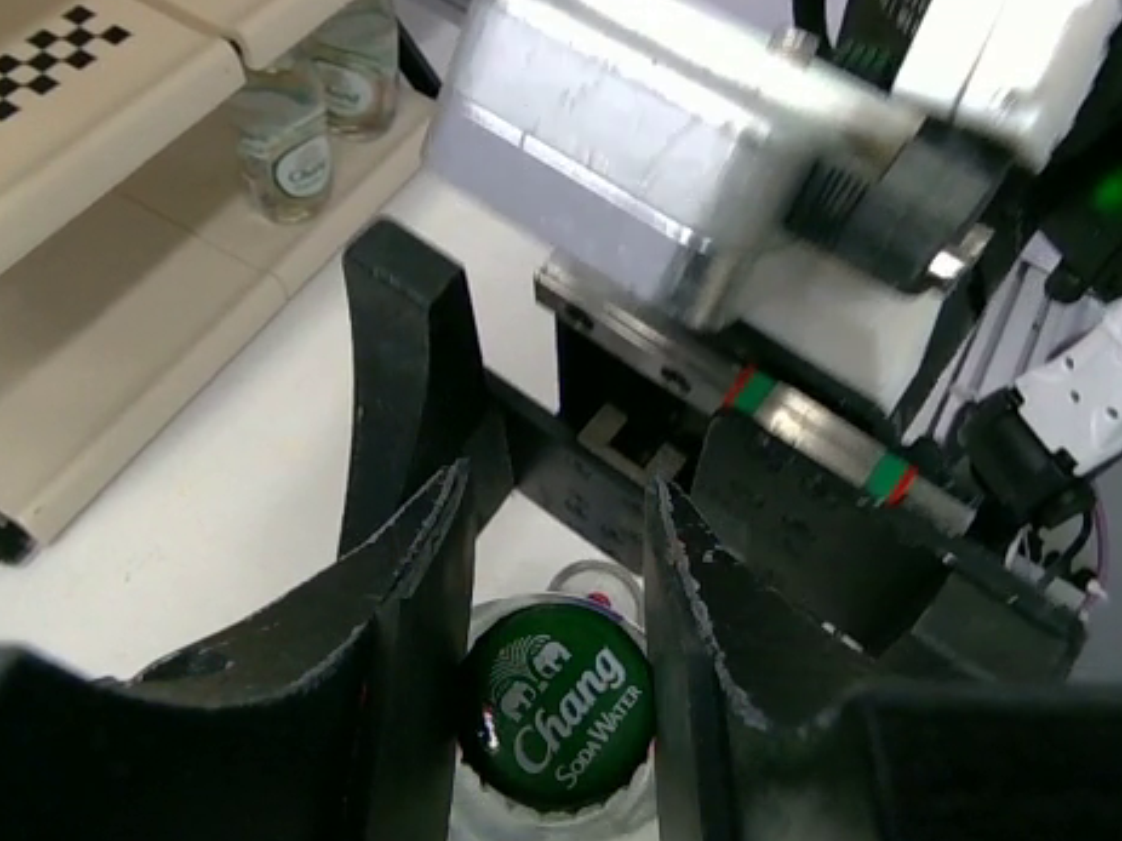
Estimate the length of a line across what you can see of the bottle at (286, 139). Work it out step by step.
Real size ≈ 6.0 cm
Edges: (237, 150), (325, 131)
Apparent size = √((325 - 237)² + (150 - 131)²) = 90 px
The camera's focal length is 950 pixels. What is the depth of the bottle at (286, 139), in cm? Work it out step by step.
Distance = focal length · real size / apparent size = 950 · 6.0 / 90 = 63.3 cm
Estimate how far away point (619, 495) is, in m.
0.202
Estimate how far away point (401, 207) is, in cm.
76.7
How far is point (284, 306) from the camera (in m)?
0.693
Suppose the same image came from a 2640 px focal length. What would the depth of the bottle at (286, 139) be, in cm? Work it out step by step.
Distance = focal length · real size / apparent size = 2640 · 6.0 / 90 = 176.0 cm
